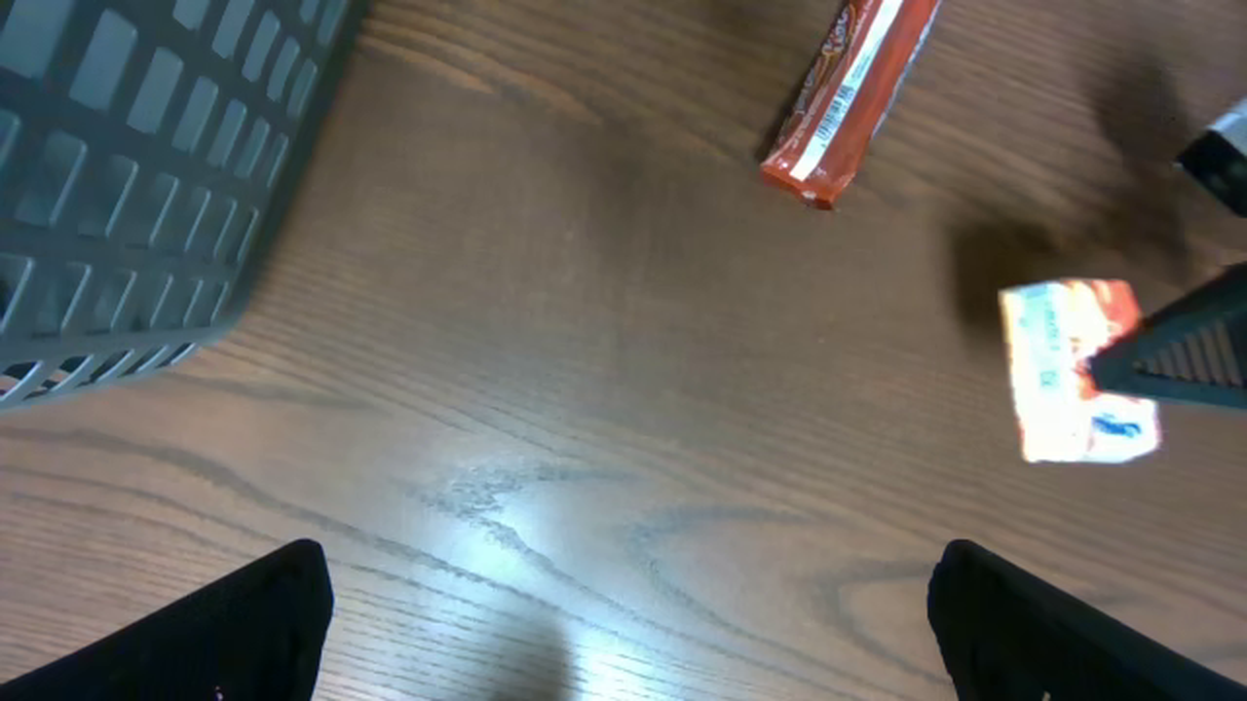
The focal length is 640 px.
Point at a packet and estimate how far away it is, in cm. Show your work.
Location: (881, 28)
Edges: (810, 70), (887, 108)
Apparent size = sqrt((887 - 810)^2 + (108 - 70)^2) = 86 px
Actual size ≈ 4.7 cm
Distance = focal length * actual size / apparent size = 640 * 4.7 / 86 = 35.0 cm
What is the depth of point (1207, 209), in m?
0.369
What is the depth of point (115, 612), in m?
0.339
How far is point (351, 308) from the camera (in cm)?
34.2
